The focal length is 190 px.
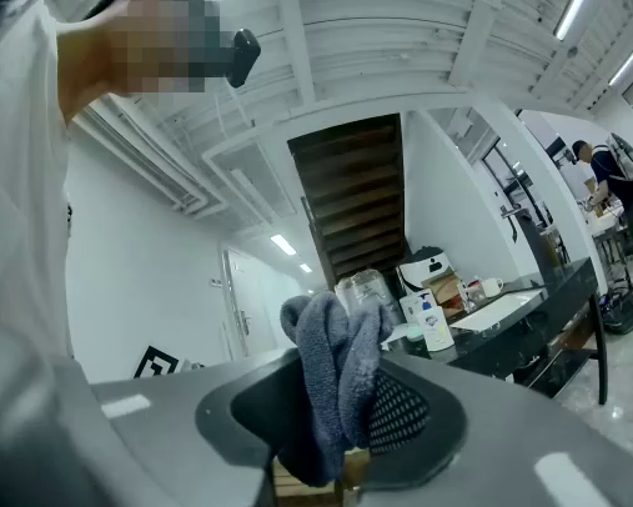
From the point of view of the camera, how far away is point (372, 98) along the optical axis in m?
1.376

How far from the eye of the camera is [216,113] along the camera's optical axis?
1363mm

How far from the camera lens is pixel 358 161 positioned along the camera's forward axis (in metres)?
2.013

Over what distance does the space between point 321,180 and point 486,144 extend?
7582mm

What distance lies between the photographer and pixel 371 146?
6.540 feet

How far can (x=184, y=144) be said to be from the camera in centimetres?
149.6

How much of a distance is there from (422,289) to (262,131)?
208.5cm

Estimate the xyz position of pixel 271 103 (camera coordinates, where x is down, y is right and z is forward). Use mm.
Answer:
(-1359, -437, 1447)

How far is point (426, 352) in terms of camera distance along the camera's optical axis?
54.1cm

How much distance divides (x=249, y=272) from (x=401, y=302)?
2.369 metres

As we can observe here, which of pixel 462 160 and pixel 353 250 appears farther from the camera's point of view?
pixel 353 250

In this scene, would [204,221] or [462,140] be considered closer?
[204,221]

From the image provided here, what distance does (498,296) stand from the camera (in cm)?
72.9

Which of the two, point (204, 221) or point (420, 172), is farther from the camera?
point (204, 221)

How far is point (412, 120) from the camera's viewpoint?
1668 mm

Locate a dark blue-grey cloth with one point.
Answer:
(335, 372)

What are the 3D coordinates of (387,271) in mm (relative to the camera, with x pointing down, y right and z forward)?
(299, 1162, 2942)

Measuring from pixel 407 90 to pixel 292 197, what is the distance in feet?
6.032
